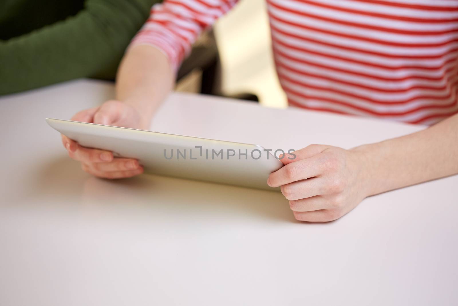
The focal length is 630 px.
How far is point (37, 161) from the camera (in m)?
0.72
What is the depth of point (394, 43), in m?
0.82
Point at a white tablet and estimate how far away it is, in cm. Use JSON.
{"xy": [177, 153], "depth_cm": 60.0}
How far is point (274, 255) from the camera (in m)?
0.60
